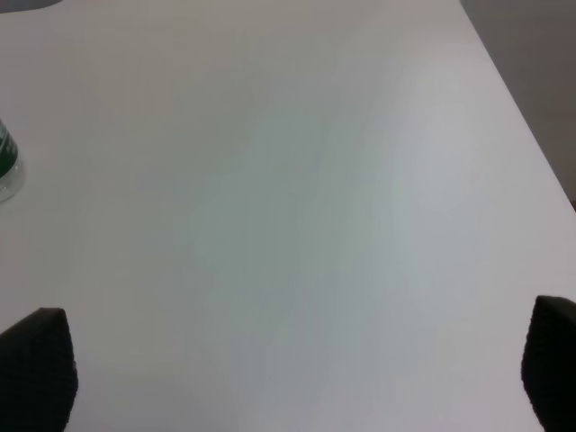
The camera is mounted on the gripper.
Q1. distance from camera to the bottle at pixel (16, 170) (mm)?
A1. 406 mm.

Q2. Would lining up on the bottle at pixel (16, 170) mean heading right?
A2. No.

